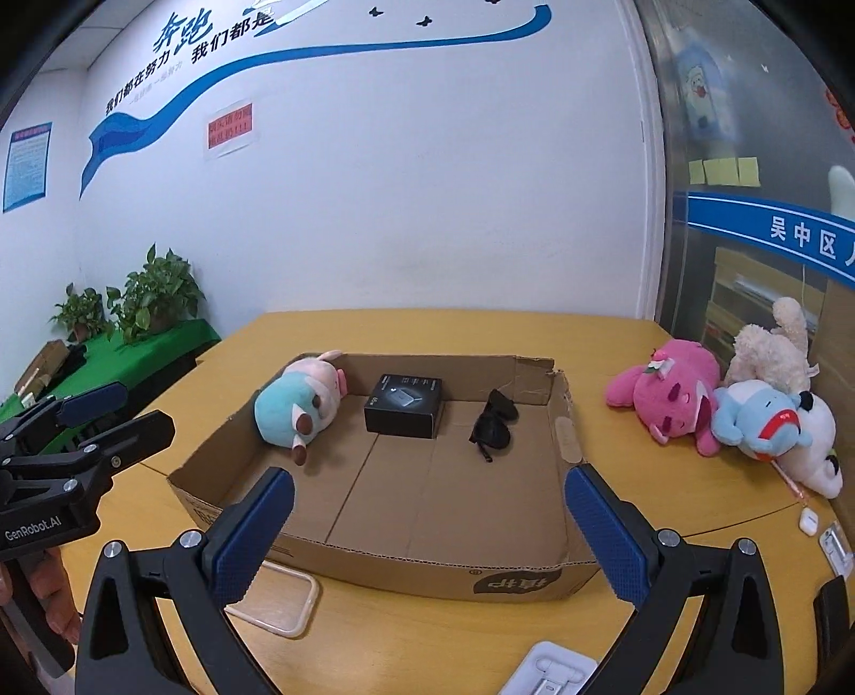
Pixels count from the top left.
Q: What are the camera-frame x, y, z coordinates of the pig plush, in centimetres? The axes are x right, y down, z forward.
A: (-17.2, 3.8, 40.2)
